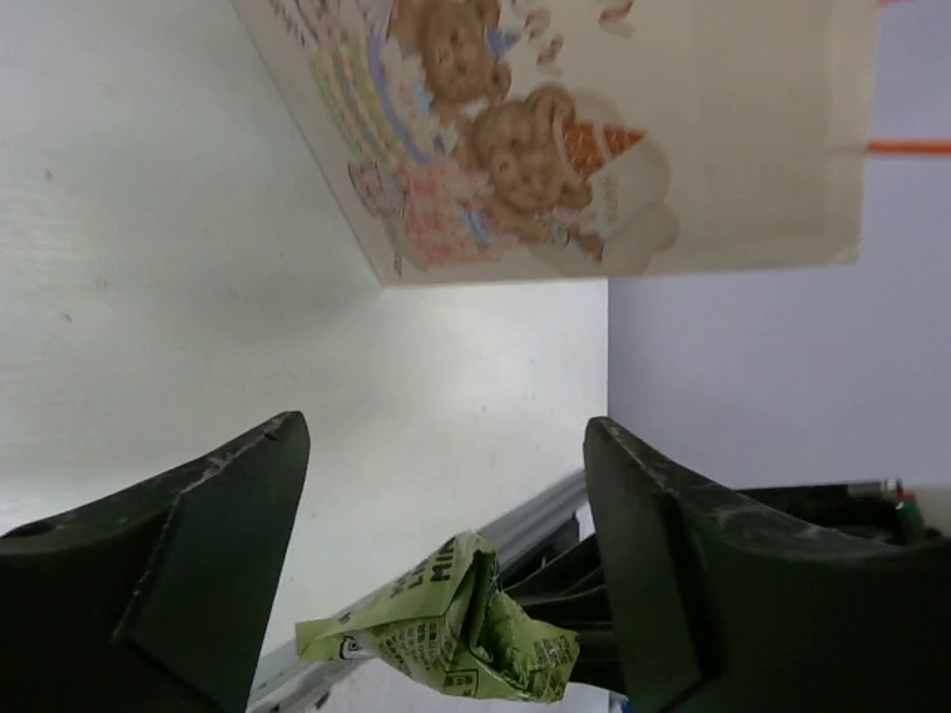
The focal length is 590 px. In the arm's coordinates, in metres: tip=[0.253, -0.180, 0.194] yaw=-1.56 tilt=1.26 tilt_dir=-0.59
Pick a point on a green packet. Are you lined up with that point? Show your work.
Green packet: at (443, 624)
Where the gripper would land if lowered straight down: (84, 406)
Gap right in the picture ≈ -0.004 m
Gap up in the picture ≈ -0.049 m
Picture right, in the arm's axes = (cos(yaw), sin(yaw)) = (cos(-1.56), sin(-1.56)) = (0.011, -1.000)
Picture up, in the arm's axes = (-sin(yaw), cos(yaw)) = (1.000, 0.011)
Move = gap right * picture right + gap up * picture up = -0.004 * (0.011, -1.000) + (-0.049) * (1.000, 0.011) = (-0.049, 0.003) m
Goal = tip + move = (0.253, -0.180) + (-0.049, 0.003) = (0.204, -0.177) m
Distance to move = sqrt((-0.049)^2 + 0.003^2) = 0.049 m
Lined up (within 0.02 m)? 0.049 >= 0.02, so no
